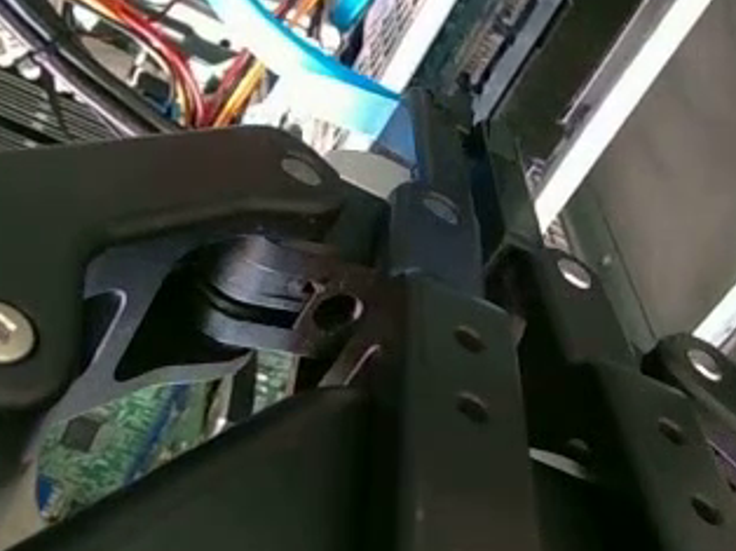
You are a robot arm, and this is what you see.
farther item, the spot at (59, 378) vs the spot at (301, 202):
the spot at (301, 202)
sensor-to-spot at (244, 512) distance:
0.075 m
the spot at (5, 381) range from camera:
0.070 m
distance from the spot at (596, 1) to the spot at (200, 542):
0.128 m
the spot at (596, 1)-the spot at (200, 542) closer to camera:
the spot at (200, 542)
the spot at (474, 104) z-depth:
0.176 m
